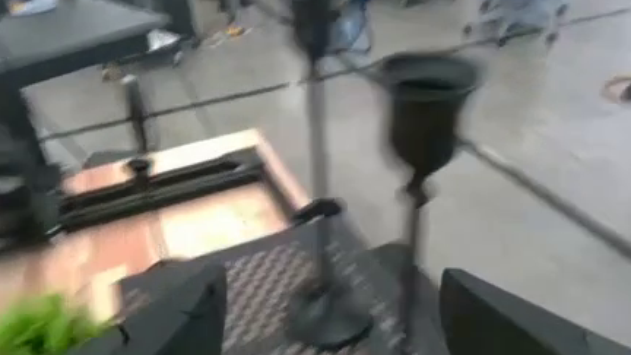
viewer distance to the spot at <618, 240>: 1.60 m.
viewer distance to the spot at <560, 184>: 1.85 m.
viewer distance to the spot at <295, 146>: 2.20 m.
